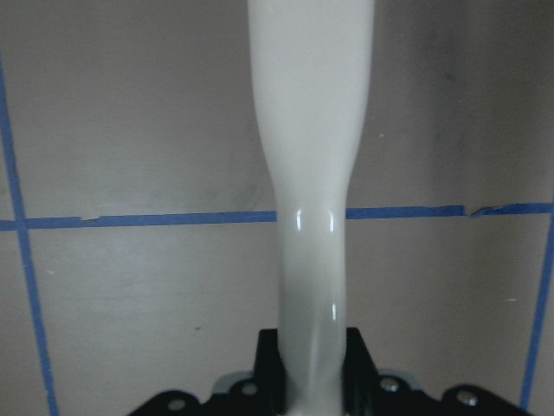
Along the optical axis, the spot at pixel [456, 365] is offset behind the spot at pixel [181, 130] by 0.059 m.
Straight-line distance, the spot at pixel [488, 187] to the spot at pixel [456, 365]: 0.180 m.
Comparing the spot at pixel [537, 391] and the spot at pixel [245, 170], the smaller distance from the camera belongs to the spot at pixel [245, 170].
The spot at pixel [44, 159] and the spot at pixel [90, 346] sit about 0.183 m from each other.
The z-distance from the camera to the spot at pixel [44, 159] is 0.346 m.
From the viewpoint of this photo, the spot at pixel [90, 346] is 0.392 m away.
